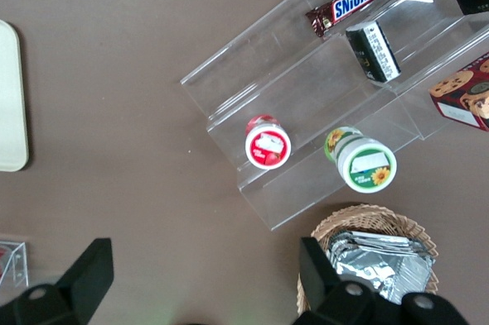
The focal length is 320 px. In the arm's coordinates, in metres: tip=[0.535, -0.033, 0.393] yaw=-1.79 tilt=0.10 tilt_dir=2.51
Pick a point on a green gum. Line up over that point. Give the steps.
Green gum: pixel (365, 164)
Where the gripper would land: (230, 116)
Gap right in the picture ≈ 0.140 m
Gap up in the picture ≈ -0.021 m
Picture right, in the arm's axes = (cos(yaw), sin(yaw)) = (cos(-1.79), sin(-1.79)) = (-0.217, -0.976)
Picture up, in the arm's axes = (-sin(yaw), cos(yaw)) = (0.976, -0.217)
Move = gap right × picture right + gap up × picture up = 0.140 × (-0.217, -0.976) + (-0.021) × (0.976, -0.217) = (-0.051, -0.132) m
New position = tip + move = (0.535, -0.033) + (-0.051, -0.132) = (0.484, -0.165) m
Length of the move = √((-0.051)² + (-0.132)²) = 0.142 m
Lined up already (within 0.02 m)? 0.142 ≥ 0.02, so no
